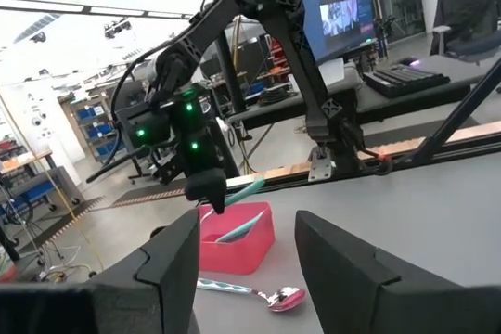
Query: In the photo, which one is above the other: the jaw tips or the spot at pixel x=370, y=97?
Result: The spot at pixel x=370, y=97.
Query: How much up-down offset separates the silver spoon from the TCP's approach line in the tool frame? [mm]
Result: Down: 231 millimetres.
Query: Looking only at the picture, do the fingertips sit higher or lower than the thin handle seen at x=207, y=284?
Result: Higher.
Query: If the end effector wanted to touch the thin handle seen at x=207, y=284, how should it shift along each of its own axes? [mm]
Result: Left: 34 millimetres, then down: 280 millimetres, then forward: 291 millimetres.
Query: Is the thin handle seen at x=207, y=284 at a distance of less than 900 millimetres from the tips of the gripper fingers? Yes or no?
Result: Yes.
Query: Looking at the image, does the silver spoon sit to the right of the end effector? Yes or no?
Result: Yes.
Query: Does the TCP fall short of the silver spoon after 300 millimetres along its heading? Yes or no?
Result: No.
